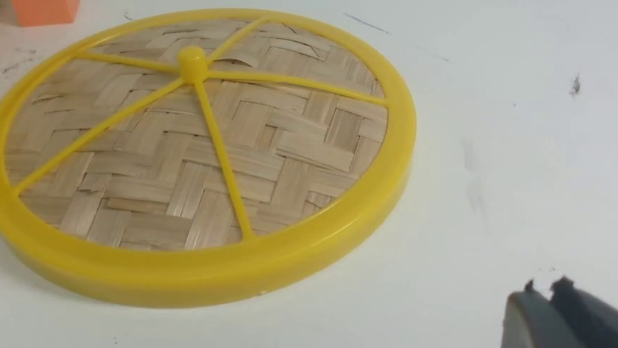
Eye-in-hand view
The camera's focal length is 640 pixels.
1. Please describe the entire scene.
A circular object with a yellow rim, yellow spokes and a woven tan panel lies on a white surface that bears a few dark marks and scuffs. Part of an orange object is visible in the upper left corner. A dark, blurred shape, probably part of the gripper, appears in the lower right corner.
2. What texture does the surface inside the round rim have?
It has a woven texture made of flat, interlaced strips.
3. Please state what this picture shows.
The picture shows a round, yellow-rimmed object resembling a lid, with a woven tan panel and a small knob, resting on a white surface.
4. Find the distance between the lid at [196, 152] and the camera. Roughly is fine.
298 mm.
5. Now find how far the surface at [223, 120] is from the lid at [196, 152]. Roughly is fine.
24 mm.
